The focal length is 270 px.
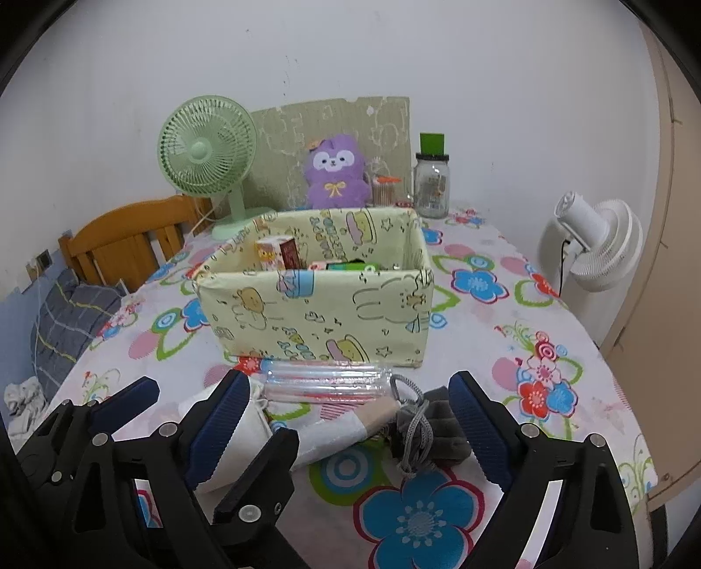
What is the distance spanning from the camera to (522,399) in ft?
0.613

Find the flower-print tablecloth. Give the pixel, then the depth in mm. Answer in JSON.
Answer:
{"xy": [478, 280], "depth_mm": 339}

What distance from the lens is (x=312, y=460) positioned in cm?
16.1

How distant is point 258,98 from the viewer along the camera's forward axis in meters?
0.515

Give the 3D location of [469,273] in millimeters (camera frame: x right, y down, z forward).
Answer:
(172, -37, 355)

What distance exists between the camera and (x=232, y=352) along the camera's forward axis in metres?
0.252

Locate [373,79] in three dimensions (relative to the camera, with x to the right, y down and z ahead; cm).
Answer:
(5.9, -53.0, 48.6)

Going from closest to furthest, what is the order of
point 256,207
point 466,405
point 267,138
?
1. point 466,405
2. point 267,138
3. point 256,207

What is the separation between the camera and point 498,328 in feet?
0.854

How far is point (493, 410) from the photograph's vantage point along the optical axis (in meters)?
0.078

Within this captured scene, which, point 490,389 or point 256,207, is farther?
point 256,207

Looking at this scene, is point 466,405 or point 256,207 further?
point 256,207

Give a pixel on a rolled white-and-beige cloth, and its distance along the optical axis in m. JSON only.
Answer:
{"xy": [338, 431], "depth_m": 0.171}

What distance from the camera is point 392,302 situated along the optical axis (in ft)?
0.619

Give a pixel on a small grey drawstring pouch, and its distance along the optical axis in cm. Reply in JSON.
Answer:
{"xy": [432, 431], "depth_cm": 14.5}

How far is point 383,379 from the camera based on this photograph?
221 mm

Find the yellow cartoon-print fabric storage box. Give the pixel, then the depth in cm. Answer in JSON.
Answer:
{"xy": [316, 311], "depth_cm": 20.2}

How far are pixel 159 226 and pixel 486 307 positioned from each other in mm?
894

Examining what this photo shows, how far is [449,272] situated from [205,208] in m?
0.664

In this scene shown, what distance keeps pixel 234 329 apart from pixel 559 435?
0.297 meters

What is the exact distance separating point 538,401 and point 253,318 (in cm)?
25.8
